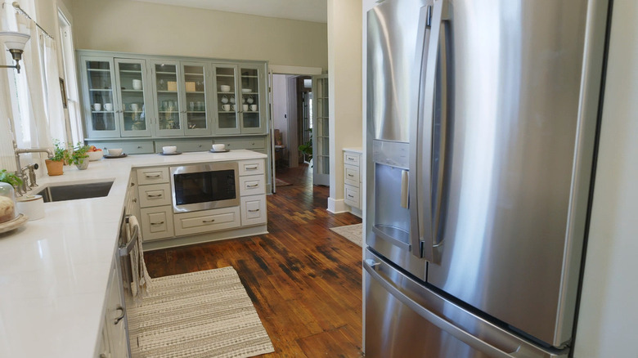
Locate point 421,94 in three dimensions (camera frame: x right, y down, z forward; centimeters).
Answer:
(33, -27, 119)

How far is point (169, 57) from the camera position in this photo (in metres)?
5.00

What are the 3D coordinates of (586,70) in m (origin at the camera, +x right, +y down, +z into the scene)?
(0.59, -0.24, 0.81)

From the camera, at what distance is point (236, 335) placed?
6.87ft

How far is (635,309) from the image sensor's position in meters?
0.81

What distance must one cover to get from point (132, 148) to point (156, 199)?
205cm

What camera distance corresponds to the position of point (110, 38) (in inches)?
196

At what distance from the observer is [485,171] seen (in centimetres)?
104

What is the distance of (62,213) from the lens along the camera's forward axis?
5.21ft

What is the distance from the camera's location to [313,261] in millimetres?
3176

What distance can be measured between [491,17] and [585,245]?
63 cm

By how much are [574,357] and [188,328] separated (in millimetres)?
1922

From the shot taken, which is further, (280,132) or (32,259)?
(280,132)

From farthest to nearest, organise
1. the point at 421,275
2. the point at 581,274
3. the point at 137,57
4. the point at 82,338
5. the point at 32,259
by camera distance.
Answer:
the point at 137,57, the point at 421,275, the point at 32,259, the point at 581,274, the point at 82,338

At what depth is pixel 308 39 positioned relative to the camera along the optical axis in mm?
6277

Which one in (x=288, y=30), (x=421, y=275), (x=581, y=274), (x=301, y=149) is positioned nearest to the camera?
(x=581, y=274)

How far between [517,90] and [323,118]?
540cm

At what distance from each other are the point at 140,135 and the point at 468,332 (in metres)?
4.93

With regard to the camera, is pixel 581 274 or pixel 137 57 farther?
pixel 137 57

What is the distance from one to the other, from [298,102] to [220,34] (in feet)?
11.8

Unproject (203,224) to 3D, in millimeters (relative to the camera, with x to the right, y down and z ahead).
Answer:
(-1125, 441, 3568)

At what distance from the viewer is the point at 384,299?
157 centimetres

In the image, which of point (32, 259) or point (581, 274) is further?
point (32, 259)
